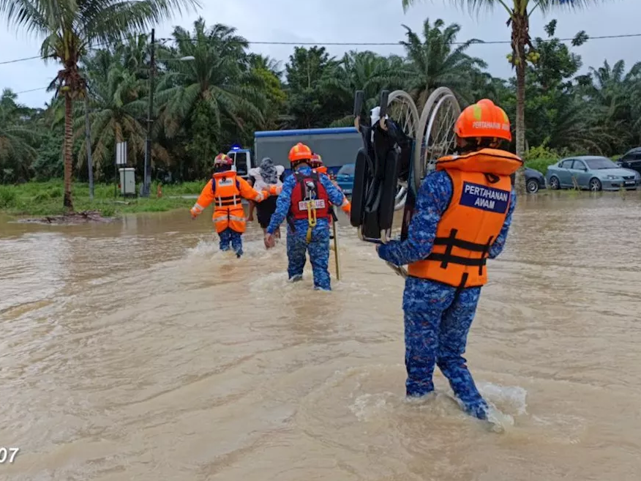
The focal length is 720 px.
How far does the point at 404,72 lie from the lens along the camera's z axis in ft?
129

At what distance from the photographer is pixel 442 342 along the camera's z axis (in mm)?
4208

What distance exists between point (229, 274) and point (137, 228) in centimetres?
861

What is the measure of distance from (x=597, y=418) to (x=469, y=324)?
0.95m

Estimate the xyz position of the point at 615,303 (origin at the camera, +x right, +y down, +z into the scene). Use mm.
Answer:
(2969, 632, 7542)

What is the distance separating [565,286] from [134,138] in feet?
105

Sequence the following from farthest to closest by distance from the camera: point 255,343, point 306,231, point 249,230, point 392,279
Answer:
point 249,230 > point 392,279 > point 306,231 > point 255,343

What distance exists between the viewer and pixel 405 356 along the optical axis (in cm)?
438

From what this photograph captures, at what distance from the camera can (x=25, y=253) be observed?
12.7 meters

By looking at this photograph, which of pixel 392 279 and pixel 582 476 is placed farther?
pixel 392 279

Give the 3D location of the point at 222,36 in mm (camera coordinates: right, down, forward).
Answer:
(-5153, -10729, 37683)

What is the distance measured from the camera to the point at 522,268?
9998mm

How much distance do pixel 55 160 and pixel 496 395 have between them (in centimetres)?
4265

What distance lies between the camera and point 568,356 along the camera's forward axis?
221 inches

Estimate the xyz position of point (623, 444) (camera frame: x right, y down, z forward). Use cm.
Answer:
(158, 107, 394)

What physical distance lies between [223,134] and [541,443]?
1400 inches

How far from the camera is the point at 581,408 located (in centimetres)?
447

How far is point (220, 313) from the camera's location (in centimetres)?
719

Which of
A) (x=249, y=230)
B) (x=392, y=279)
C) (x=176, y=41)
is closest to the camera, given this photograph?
(x=392, y=279)

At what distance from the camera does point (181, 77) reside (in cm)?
3831

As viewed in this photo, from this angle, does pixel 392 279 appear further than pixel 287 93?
No

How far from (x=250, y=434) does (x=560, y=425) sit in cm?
174

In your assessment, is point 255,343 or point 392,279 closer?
point 255,343
